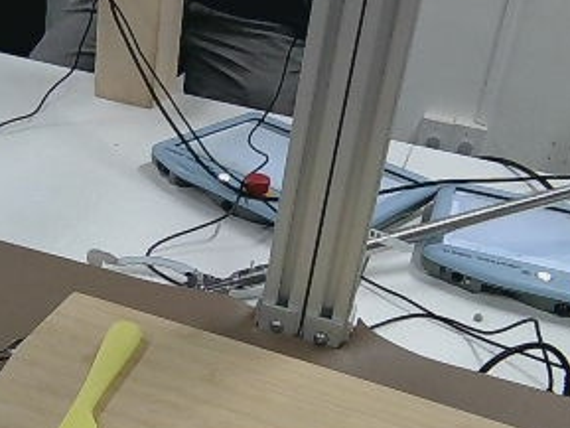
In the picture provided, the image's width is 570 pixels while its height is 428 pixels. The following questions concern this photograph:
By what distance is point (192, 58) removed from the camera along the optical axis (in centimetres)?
155.5

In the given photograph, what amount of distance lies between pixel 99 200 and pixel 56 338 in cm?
46.1

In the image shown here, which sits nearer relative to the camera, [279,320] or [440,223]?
[279,320]

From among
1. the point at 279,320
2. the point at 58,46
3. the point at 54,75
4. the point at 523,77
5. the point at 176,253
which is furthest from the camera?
the point at 523,77

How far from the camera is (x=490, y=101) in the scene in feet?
8.279

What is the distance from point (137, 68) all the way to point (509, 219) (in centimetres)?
55.8

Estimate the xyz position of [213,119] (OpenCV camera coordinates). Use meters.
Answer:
(-0.102, -0.135, 1.303)

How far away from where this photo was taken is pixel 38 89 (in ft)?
4.319

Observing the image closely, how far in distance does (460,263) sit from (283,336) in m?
0.372

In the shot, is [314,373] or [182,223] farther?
[182,223]

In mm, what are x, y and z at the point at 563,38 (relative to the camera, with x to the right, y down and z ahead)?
(704, -446, 2415)

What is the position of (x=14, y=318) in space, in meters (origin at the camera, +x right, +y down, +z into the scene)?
(-0.190, 0.074, 0.628)

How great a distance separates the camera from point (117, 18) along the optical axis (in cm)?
123.1

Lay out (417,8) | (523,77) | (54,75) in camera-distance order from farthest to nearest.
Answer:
1. (523,77)
2. (54,75)
3. (417,8)

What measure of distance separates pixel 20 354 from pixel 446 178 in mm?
772

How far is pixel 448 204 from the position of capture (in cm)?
108.5

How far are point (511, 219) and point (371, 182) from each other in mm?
519

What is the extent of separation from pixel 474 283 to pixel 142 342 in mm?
466

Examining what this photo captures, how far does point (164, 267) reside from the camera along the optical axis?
0.911m

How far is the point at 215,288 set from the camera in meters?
0.870

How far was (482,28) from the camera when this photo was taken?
8.040 ft

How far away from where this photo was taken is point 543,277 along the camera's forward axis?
95.8cm

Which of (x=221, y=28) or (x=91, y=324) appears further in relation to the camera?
(x=221, y=28)
